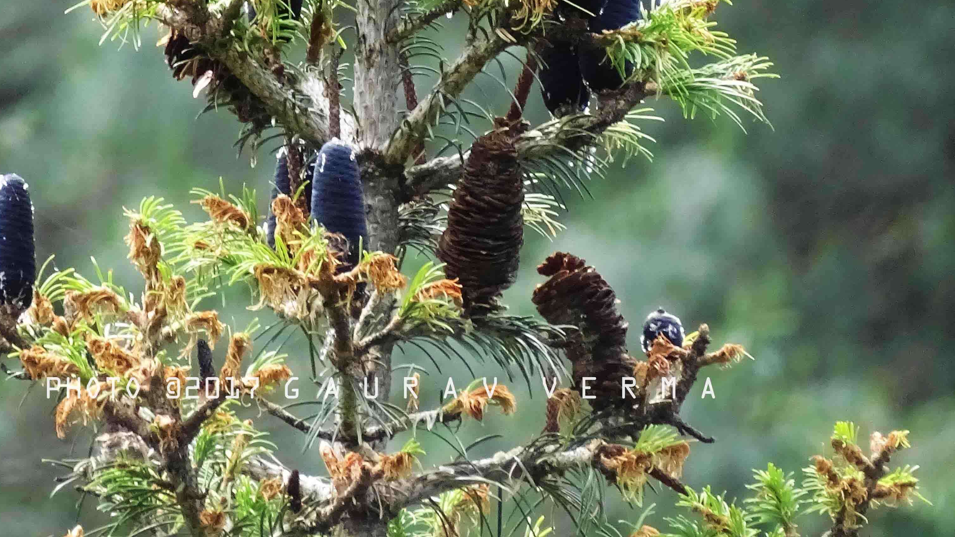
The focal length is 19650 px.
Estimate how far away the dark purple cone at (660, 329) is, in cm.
1229.3
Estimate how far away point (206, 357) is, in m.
12.21
